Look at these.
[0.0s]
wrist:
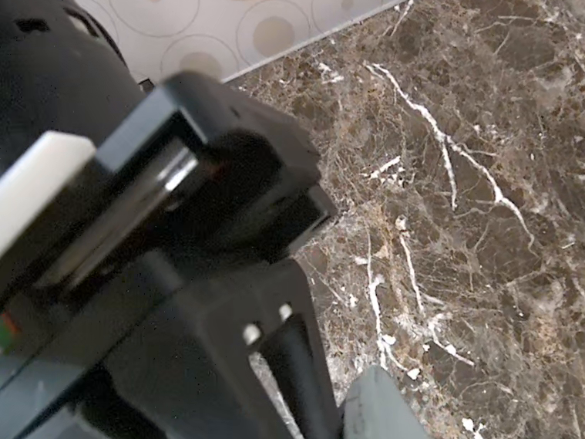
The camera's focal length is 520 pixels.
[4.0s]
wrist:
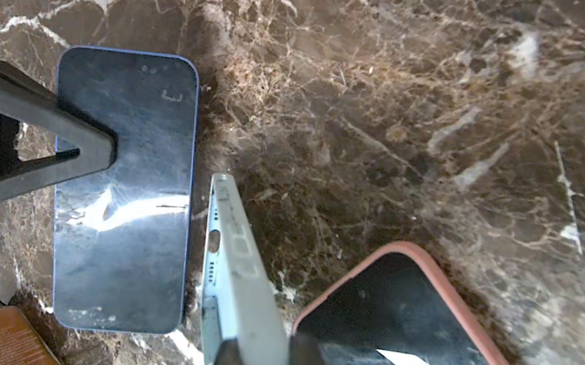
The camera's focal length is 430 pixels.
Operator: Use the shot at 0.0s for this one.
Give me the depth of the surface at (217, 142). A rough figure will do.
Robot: 4 in
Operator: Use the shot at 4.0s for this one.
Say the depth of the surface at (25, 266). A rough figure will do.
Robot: 14 in
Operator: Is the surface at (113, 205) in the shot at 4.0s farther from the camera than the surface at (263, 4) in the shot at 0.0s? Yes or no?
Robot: No
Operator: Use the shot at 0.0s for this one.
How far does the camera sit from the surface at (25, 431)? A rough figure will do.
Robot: 4 in
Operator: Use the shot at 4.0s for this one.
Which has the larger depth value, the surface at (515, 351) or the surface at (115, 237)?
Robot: The surface at (115, 237)
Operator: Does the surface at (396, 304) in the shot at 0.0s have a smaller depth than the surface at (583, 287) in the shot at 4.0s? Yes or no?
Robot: No
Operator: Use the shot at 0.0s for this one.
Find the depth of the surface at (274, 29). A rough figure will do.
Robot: 30 in
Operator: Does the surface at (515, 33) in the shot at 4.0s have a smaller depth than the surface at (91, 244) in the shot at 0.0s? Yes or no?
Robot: No
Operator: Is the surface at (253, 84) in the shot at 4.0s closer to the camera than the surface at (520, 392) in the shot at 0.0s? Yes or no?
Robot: Yes
